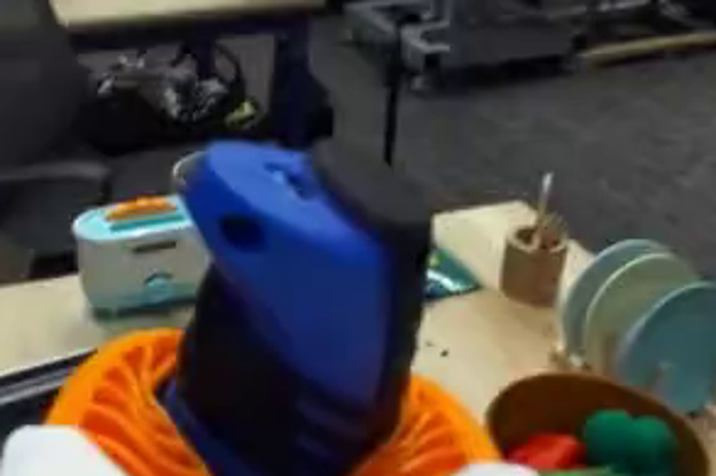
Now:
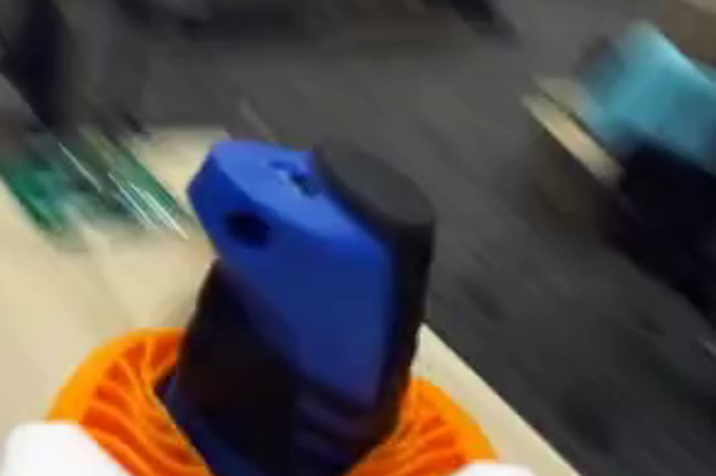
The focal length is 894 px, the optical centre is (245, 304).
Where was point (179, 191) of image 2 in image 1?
[470, 260]
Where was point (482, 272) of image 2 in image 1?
out of view
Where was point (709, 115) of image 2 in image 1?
out of view
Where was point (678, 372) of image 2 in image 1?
out of view
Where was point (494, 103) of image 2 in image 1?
out of view
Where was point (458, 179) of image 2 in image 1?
out of view
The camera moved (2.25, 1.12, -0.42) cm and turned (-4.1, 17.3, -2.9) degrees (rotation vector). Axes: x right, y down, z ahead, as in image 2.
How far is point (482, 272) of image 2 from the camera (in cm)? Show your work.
Match in image 1: out of view, so can't triangulate
Estimated depth ≈ 275.9 cm
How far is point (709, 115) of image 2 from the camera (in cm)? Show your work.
Match in image 1: out of view, so can't triangulate
Estimated depth ≈ 180.9 cm
